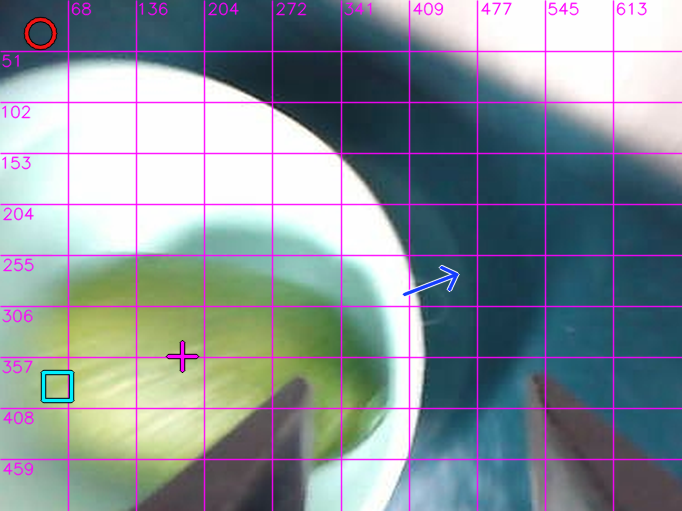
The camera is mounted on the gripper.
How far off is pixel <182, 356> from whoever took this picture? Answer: about 17.9 centimetres
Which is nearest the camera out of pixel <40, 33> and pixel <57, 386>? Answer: pixel <57, 386>
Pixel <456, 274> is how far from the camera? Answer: about 21.9 centimetres
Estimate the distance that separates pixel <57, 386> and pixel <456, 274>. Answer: about 10.0 centimetres
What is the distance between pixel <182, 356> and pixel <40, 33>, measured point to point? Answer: about 11.8 centimetres
